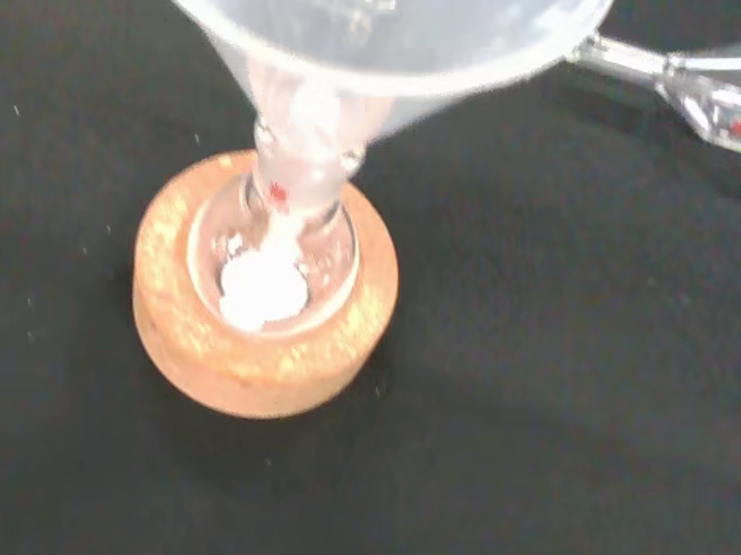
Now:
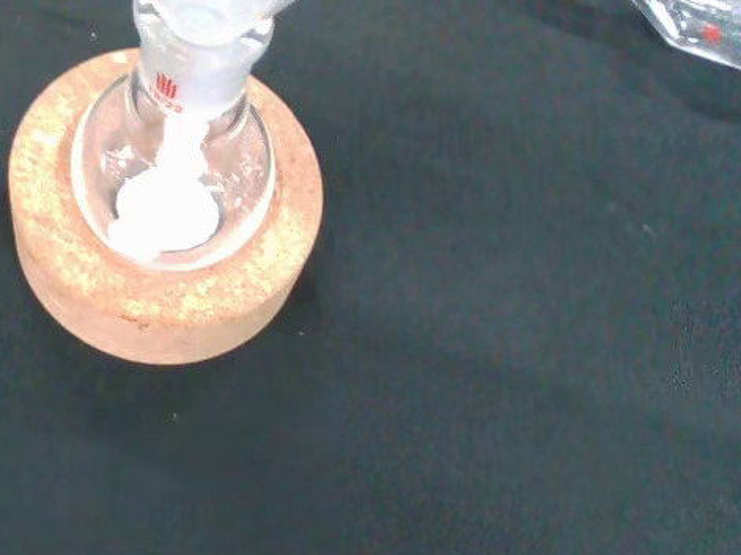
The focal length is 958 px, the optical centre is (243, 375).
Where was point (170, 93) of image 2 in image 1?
[280, 197]
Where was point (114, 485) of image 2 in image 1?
[218, 521]
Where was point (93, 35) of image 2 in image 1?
[196, 138]
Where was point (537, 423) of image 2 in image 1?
[588, 473]
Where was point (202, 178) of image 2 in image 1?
[296, 262]
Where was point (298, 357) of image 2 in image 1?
[374, 413]
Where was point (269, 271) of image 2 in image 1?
[354, 338]
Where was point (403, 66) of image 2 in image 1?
[463, 160]
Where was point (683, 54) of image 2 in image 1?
[714, 146]
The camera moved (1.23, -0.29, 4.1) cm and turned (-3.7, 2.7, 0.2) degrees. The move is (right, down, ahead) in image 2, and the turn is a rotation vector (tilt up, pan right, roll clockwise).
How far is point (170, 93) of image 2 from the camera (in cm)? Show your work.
Match in image 1: (280, 197)
Lens distortion: small
Corrected for the turn = (280, 197) rotated by (3.7, -2.7, -0.2) degrees = (234, 132)
Shift in x = 234 − 170 = 64 px
Pixels from centre = 234 − 243 = -9 px
Depth = (focal length × move right − pixels from centre × move ahead) ÷ shift = (958 × 1.23 − (-9) × 4.1) ÷ 64 = (1178.34 − (-36.9)) ÷ 64 = 1215.24 ÷ 64 = 19.0 cm
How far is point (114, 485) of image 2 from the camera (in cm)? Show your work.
Match in image 1: (218, 521)
Lens distortion: small
Corrected for the turn = (218, 521) rotated by (3.7, -2.7, -0.2) degrees = (173, 459)
Shift in x = 173 − 114 = 59 px
Pixels from centre = 173 − 243 = -70 px
Depth = (focal length × move right − pixels from centre × move ahead) ÷ shift = (958 × 1.23 − (-70) × 4.1) ÷ 59 = (1178.34 − (-287)) ÷ 59 = 1465.34 ÷ 59 = 24.8 cm
